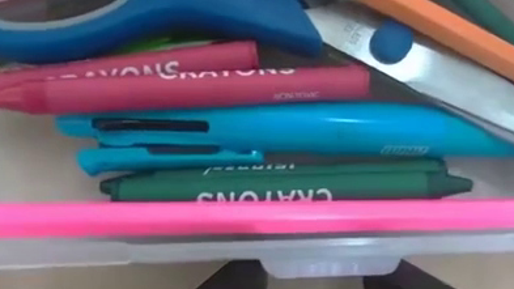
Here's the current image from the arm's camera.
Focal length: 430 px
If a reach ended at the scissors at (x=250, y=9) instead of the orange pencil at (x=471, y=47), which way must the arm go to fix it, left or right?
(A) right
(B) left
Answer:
A
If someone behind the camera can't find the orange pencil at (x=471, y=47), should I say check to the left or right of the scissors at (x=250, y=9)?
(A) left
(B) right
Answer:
B
